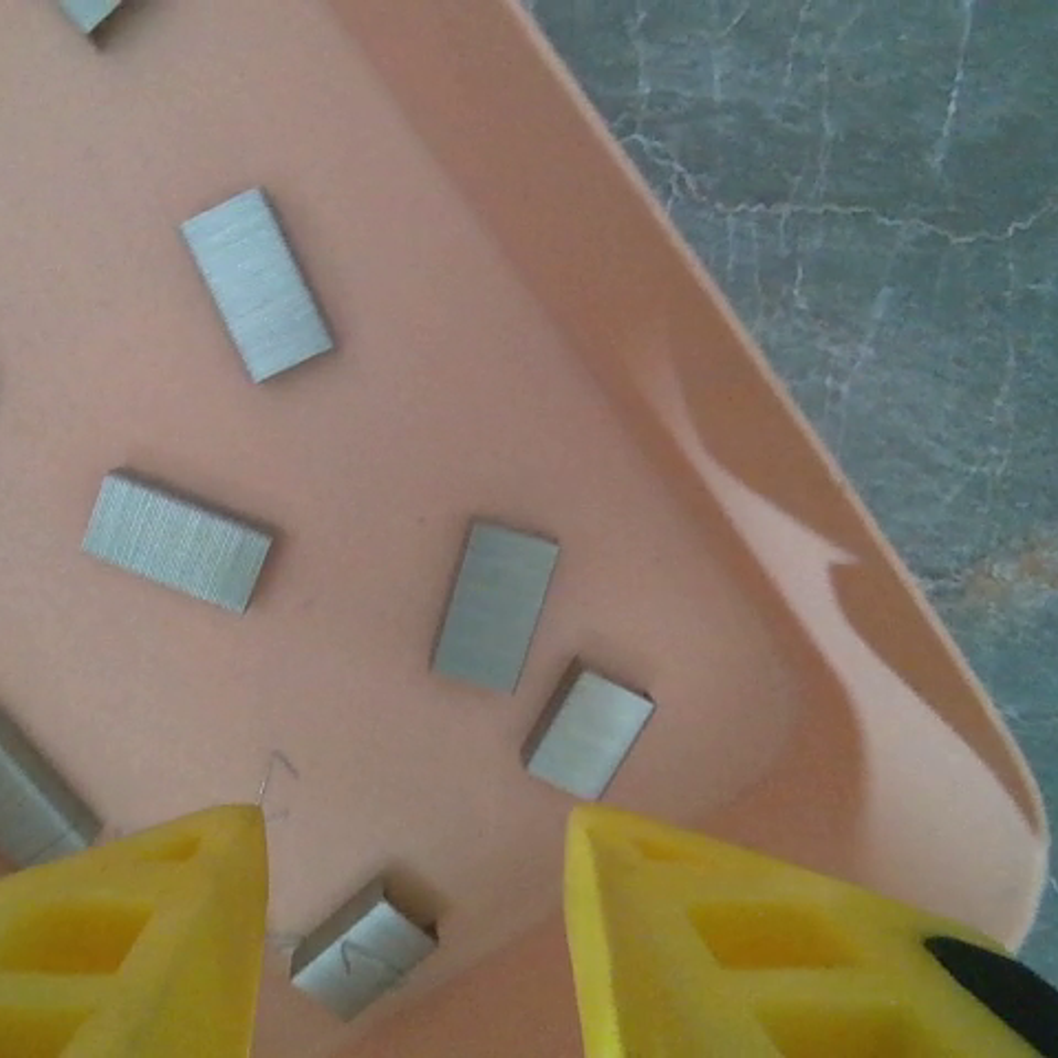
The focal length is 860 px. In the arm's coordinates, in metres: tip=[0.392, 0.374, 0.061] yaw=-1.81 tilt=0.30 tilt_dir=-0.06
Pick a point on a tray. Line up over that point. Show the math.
Tray: pixel (803, 664)
Spot straight below the gripper: (430, 717)
Gap right in the image ≈ 0.054 m
Gap up in the image ≈ 0.010 m
Image right, in the arm's axes = (cos(yaw), sin(yaw)) = (cos(-1.81), sin(-1.81)) = (-0.237, -0.972)
Image up, in the arm's axes = (-sin(yaw), cos(yaw)) = (0.972, -0.237)
Move = gap right · image right + gap up · image up = 0.054 · (-0.237, -0.972) + 0.010 · (0.972, -0.237) = (-0.003, -0.055) m
New position = tip + move = (0.392, 0.374) + (-0.003, -0.055) = (0.389, 0.319) m
Distance to move = √((-0.003)² + (-0.055)²) = 0.055 m
Lined up before the move (within 0.02 m)? 0.055 ≥ 0.02, so no
